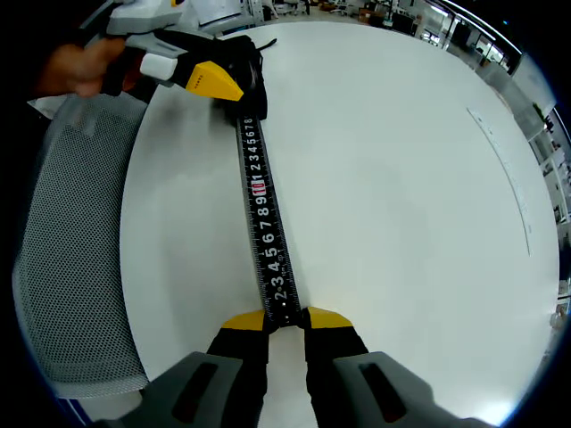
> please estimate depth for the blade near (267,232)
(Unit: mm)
128 millimetres
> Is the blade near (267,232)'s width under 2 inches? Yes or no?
yes
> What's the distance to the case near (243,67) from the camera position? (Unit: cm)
11.7 centimetres
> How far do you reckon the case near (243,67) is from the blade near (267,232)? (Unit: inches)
5.5 inches
